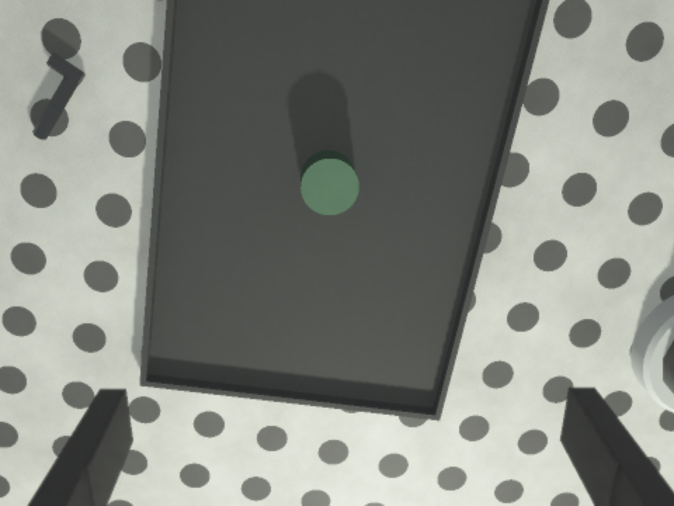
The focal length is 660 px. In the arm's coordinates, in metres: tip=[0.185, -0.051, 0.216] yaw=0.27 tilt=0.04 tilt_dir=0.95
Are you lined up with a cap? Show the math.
Cap: at (329, 183)
Going straight down, the gripper lands at: (319, 186)
Gap right in the picture ≈ 0.006 m
Gap up in the picture ≈ 0.002 m
Picture right, in the arm's axes = (cos(yaw), sin(yaw)) = (cos(0.27), sin(0.27)) = (0.964, 0.267)
Picture up, in the arm's axes = (-sin(yaw), cos(yaw)) = (-0.267, 0.964)
Move = gap right · picture right + gap up · picture up = 0.006 · (0.964, 0.267) + 0.002 · (-0.267, 0.964) = (0.005, 0.004) m
New position = tip + move = (0.185, -0.051) + (0.005, 0.004) = (0.190, -0.047) m
Distance to move = √(0.005² + 0.004²) = 0.006 m
Lined up (within 0.02 m)? 0.006 < 0.02, so yes
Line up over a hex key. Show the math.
Hex key: at (59, 96)
Going straight down, the gripper lands at: (319, 186)
Gap right in the picture ≈ -0.145 m
Gap up in the picture ≈ 0.049 m
Picture right, in the arm's axes = (cos(yaw), sin(yaw)) = (cos(0.27), sin(0.27)) = (0.964, 0.267)
Picture up, in the arm's axes = (-sin(yaw), cos(yaw)) = (-0.267, 0.964)
Move = gap right · picture right + gap up · picture up = -0.145 · (0.964, 0.267) + 0.049 · (-0.267, 0.964) = (-0.153, 0.009) m
New position = tip + move = (0.185, -0.051) + (-0.153, 0.009) = (0.032, -0.042) m
Distance to move = √((-0.153)² + 0.009²) = 0.153 m
Lined up already (within 0.02 m)? 0.153 ≥ 0.02, so no
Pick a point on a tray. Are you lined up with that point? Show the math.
Tray: at (298, 270)
Going straight down, the gripper lands at: (319, 186)
Gap right in the picture ≈ -0.013 m
Gap up in the picture ≈ -0.062 m
Picture right, in the arm's axes = (cos(yaw), sin(yaw)) = (cos(0.27), sin(0.27)) = (0.964, 0.267)
Picture up, in the arm's axes = (-sin(yaw), cos(yaw)) = (-0.267, 0.964)
Move = gap right · picture right + gap up · picture up = -0.013 · (0.964, 0.267) + (-0.062) · (-0.267, 0.964) = (0.004, -0.063) m
New position = tip + move = (0.185, -0.051) + (0.004, -0.063) = (0.189, -0.114) m
Distance to move = √(0.004² + (-0.063)²) = 0.063 m
Lined up (within 0.02 m)? 0.063 ≥ 0.02, so no
